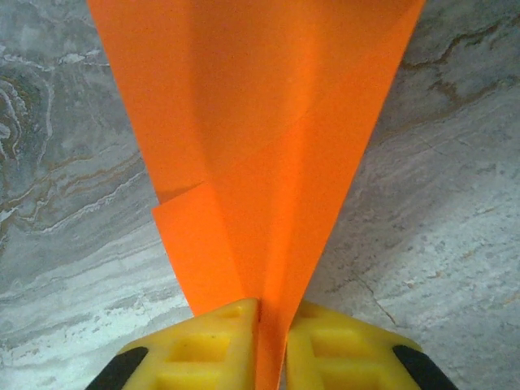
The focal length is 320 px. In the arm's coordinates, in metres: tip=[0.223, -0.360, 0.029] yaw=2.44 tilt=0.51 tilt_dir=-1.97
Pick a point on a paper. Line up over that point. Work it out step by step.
Paper: at (260, 122)
Spot straight below the gripper: (268, 315)
Offset right in the picture ~ -0.004 m
Offset up in the picture ~ 0.059 m
Picture right, in the arm's axes = (cos(yaw), sin(yaw)) = (cos(2.44), sin(2.44)) = (-0.764, 0.645)
Picture up, in the arm's axes = (-sin(yaw), cos(yaw)) = (-0.645, -0.764)
Move = offset right * picture right + offset up * picture up = -0.004 * (-0.764, 0.645) + 0.059 * (-0.645, -0.764) = (-0.035, -0.048) m
New position = tip + move = (0.223, -0.360) + (-0.035, -0.048) = (0.188, -0.408) m
Distance to move = sqrt((-0.035)**2 + (-0.048)**2) = 0.059 m
Lined up to begin with (within 0.02 m)? 0.059 >= 0.02, so no
